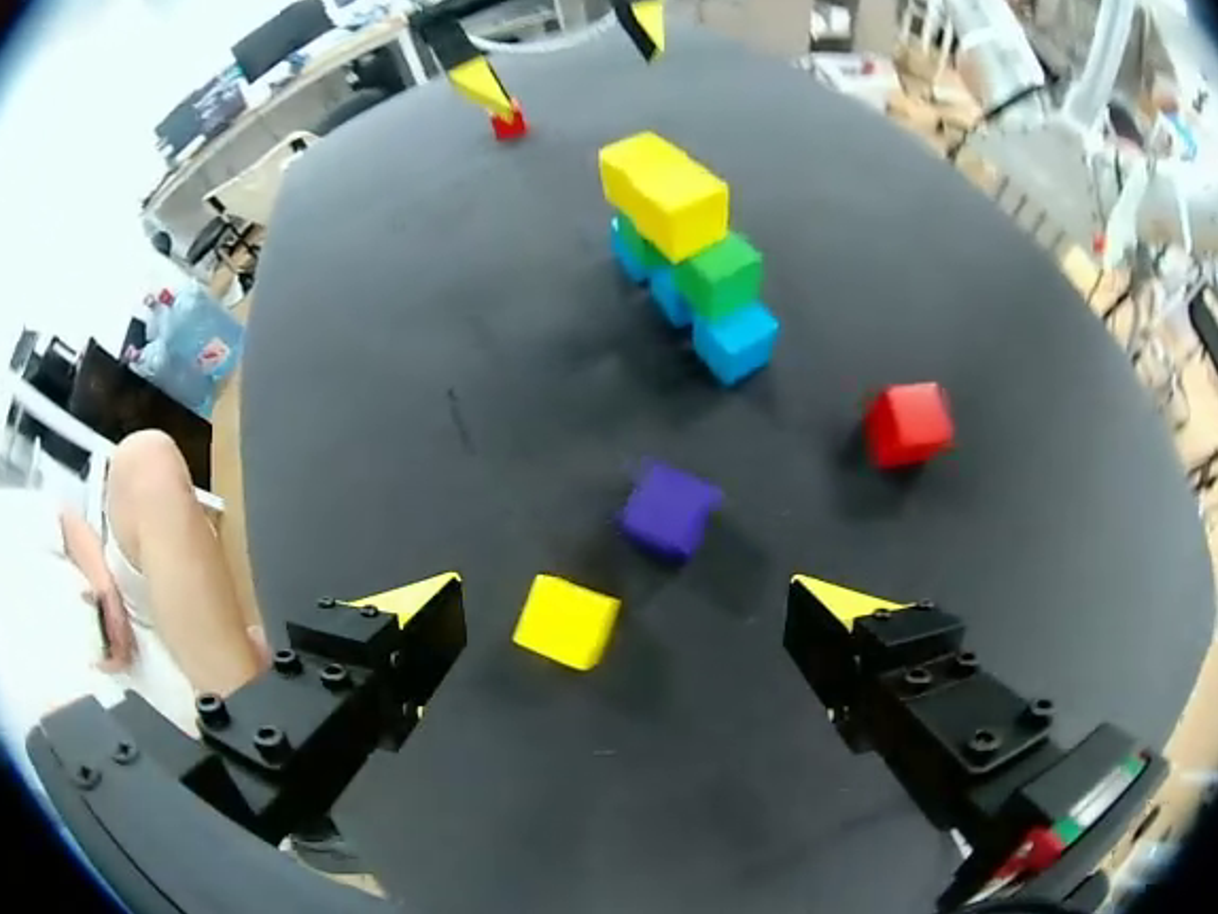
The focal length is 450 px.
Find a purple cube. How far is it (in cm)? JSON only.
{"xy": [671, 503], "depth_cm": 17.6}
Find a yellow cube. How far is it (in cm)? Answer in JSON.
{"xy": [567, 620], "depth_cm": 15.9}
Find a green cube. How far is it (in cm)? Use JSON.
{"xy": [718, 280], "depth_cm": 18.2}
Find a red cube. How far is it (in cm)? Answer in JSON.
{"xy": [911, 429], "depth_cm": 17.3}
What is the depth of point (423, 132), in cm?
41.0
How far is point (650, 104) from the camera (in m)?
0.366
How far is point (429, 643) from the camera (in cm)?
8.0
